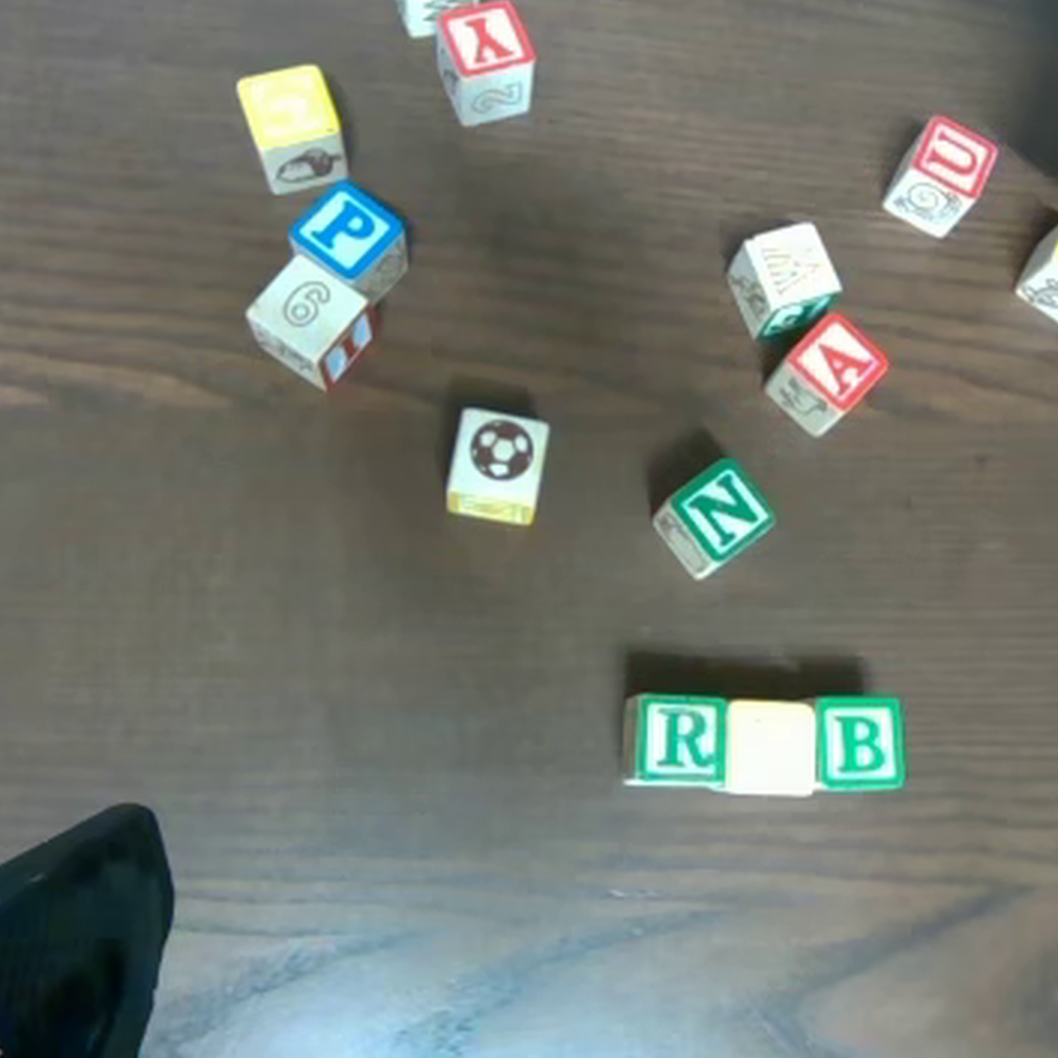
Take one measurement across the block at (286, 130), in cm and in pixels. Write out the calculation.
Physical size: about 3.0 cm
Opposite edges: (256, 140), (336, 114)
Size in pixels = sqrt((336 - 256)^2 + (140 - 114)^2) = 84 px
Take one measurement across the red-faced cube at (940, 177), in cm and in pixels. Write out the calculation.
Physical size: about 3.1 cm
Opposite edges: (906, 159), (974, 196)
Size in pixels = sqrt((974 - 906)^2 + (196 - 159)^2) = 77 px
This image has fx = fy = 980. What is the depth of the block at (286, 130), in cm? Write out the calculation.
Distance = focal length * physical size / size in pixels = 980 * 3.0 / 84 = 35.0 cm
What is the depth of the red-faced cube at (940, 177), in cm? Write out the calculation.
Distance = focal length * physical size / size in pixels = 980 * 3.1 / 77 = 39.5 cm
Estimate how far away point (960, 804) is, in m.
0.356
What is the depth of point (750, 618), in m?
0.360
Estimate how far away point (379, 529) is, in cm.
34.6
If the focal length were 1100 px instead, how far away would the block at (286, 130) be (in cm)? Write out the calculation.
Distance = focal length * physical size / size in pixels = 1100 * 3.0 / 84 = 39.3 cm
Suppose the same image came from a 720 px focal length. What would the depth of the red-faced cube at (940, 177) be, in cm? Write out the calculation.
Distance = focal length * physical size / size in pixels = 720 * 3.1 / 77 = 29.0 cm
